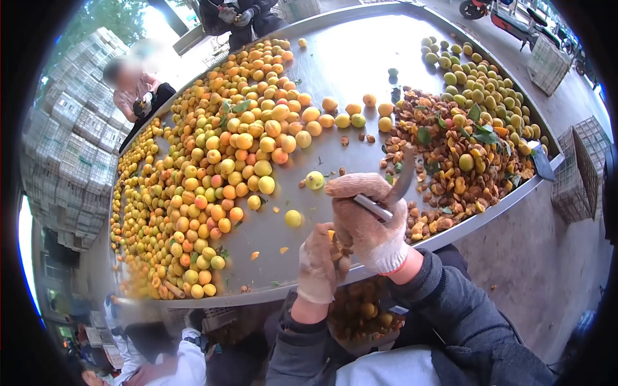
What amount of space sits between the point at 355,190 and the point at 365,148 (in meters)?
0.34

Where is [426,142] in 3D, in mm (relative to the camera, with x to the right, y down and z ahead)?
(265, -127, 419)

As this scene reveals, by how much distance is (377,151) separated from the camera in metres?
0.46

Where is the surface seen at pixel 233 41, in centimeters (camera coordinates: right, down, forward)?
(-52.3, -95.2, 86.4)

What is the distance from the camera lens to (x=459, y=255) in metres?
0.32

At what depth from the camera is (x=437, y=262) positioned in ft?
0.72

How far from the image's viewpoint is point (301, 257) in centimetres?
28.1

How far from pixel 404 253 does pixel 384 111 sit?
40.0 centimetres

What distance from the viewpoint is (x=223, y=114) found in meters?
0.57

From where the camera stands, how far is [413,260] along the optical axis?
211 mm

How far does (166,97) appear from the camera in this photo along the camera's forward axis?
92.3cm

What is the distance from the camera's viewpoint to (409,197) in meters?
0.41

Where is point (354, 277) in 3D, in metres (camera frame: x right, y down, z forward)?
(0.067, 0.151, 0.335)

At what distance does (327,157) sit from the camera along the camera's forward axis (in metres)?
0.49
